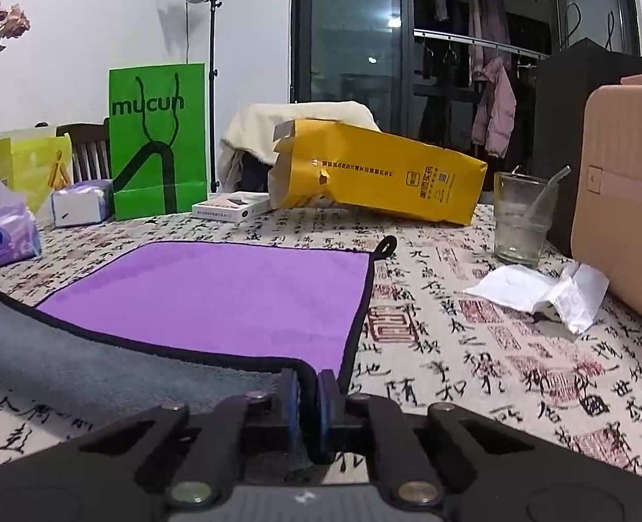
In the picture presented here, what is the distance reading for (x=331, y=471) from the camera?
148 mm

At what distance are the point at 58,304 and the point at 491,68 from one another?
3.043 metres

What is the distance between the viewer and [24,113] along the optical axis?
2.633 feet

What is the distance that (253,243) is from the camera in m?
0.479

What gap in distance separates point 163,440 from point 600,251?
17.56 inches

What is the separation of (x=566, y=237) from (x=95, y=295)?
579 mm

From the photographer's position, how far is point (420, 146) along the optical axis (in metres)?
0.535

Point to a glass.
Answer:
(521,219)

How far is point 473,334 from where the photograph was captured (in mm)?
275

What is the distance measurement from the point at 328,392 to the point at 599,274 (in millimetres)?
364

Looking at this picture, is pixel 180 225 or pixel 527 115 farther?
pixel 527 115

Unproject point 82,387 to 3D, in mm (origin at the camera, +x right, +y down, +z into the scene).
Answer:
(-110, 57, 147)

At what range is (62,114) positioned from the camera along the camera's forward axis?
3.212 ft

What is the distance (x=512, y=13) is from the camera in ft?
9.243

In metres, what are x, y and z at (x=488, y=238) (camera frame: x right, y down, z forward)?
(0.248, -0.035, 0.535)

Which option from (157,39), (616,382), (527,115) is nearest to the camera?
(616,382)

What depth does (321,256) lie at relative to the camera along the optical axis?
0.421 m

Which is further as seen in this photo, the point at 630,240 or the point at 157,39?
the point at 157,39
